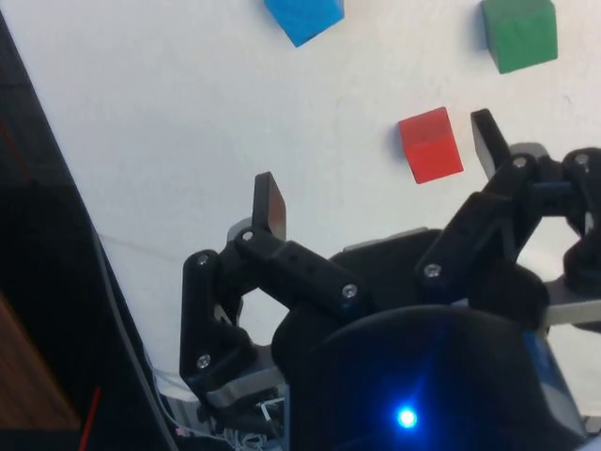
Pixel 212,240 and pixel 125,38 differ in depth, and the closer of them is pixel 125,38.
The camera is separated from pixel 228,156 by six hundred forty millimetres.
Of the two, pixel 509,132 and pixel 19,261, the farther is pixel 19,261.
The camera depth at pixel 31,291 is one thousand five hundred eighty-one millimetres.
Along the camera's viewing axis, pixel 127,84 is five hundred eighty-one millimetres out.
